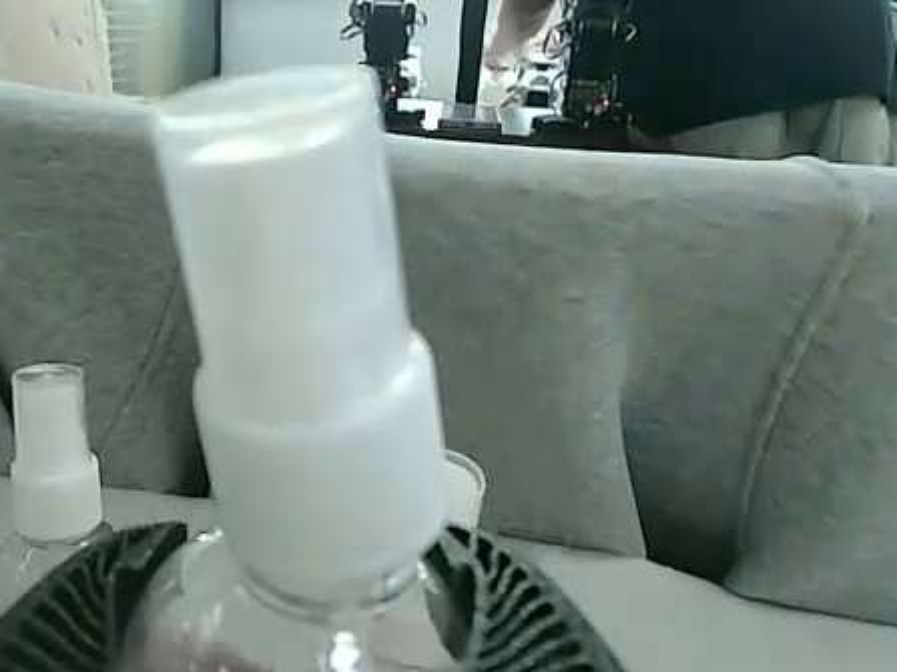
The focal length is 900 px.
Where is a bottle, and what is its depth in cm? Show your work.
Position in the image: (57, 504)
Edges: (10, 482), (100, 489)
Span in pixels = √((100 − 10)² + (489 − 482)²) = 90 px
Actual span ≈ 2.3 cm
Distance = focal length × actual span ÷ span in pixels = 900 × 2.3 ÷ 90 = 23.0 cm
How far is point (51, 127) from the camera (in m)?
0.35
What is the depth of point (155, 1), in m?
1.86
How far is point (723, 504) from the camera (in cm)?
37.9
